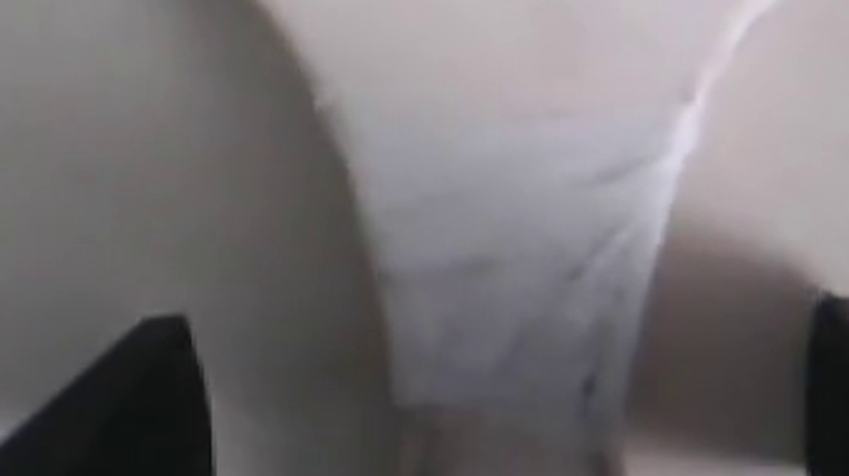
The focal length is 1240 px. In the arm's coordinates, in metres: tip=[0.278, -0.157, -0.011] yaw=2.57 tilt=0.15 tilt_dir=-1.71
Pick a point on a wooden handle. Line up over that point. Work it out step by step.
Wooden handle: at (500, 23)
Where the gripper would land: (511, 398)
Gap right in the image ~ -0.001 m
Gap up in the image ~ 0.036 m
Image right, in the arm's axes = (cos(yaw), sin(yaw)) = (cos(2.57), sin(2.57)) = (-0.841, 0.541)
Image up, in the arm's axes = (-sin(yaw), cos(yaw)) = (-0.541, -0.841)
Move = gap right * image right + gap up * image up = -0.001 * (-0.841, 0.541) + 0.036 * (-0.541, -0.841) = (-0.019, -0.031) m
Goal = tip + move = (0.278, -0.157) + (-0.019, -0.031) = (0.259, -0.188) m
Length of the move = sqrt((-0.019)**2 + (-0.031)**2) = 0.036 m
Lined up to begin with (within 0.02 m)? 0.036 >= 0.02, so no
